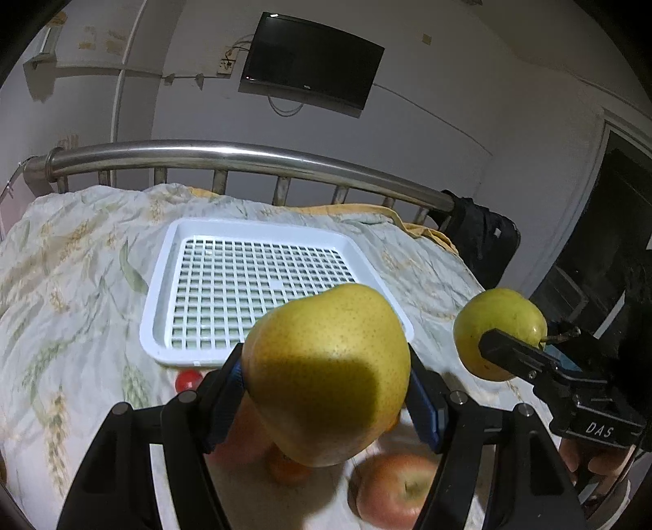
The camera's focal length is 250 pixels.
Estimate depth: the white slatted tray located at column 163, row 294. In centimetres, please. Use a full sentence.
The depth of the white slatted tray located at column 163, row 294 is 24.2 centimetres.
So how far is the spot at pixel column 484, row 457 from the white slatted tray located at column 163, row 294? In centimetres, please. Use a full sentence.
The distance of the spot at pixel column 484, row 457 from the white slatted tray located at column 163, row 294 is about 43.5 centimetres.
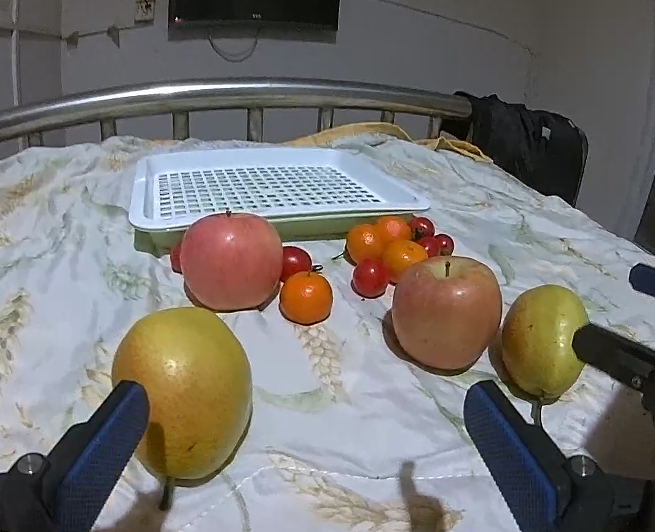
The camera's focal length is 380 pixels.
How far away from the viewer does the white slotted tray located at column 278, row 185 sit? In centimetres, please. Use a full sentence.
The depth of the white slotted tray located at column 278, row 185 is 47.9 centimetres.
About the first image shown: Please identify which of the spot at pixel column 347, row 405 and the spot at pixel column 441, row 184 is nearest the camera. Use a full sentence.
Looking at the spot at pixel column 347, row 405 and the spot at pixel column 441, row 184, the camera sits closer to the spot at pixel column 347, row 405.
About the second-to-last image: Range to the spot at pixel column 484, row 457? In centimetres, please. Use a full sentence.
The range from the camera to the spot at pixel column 484, row 457 is 20.4 centimetres.
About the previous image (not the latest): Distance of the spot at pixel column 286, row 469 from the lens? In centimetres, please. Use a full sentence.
The range from the camera to the spot at pixel column 286, row 469 is 15.1 centimetres.
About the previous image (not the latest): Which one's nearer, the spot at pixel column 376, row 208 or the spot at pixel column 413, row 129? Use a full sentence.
Between the spot at pixel column 376, row 208 and the spot at pixel column 413, row 129, the one closer to the camera is the spot at pixel column 376, row 208.
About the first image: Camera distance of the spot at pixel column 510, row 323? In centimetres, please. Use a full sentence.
Along the camera's viewing axis, the spot at pixel column 510, row 323 is 11.5 centimetres out.
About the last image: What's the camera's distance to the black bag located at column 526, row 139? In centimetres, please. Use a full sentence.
The black bag located at column 526, row 139 appears at a camera distance of 87.2 centimetres.
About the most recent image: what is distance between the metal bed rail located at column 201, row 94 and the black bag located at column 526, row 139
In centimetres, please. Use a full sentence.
Measured in 3D, the distance from the metal bed rail located at column 201, row 94 to the black bag located at column 526, row 139 is 80.3 centimetres.
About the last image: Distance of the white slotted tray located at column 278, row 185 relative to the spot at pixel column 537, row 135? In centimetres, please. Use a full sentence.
The distance separating the spot at pixel column 537, row 135 and the white slotted tray located at column 278, row 185 is roughly 81.5 centimetres.
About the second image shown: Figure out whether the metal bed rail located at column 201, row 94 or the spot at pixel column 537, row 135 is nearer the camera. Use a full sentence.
Of the spot at pixel column 537, row 135 and the metal bed rail located at column 201, row 94, the shallower in depth is the metal bed rail located at column 201, row 94.
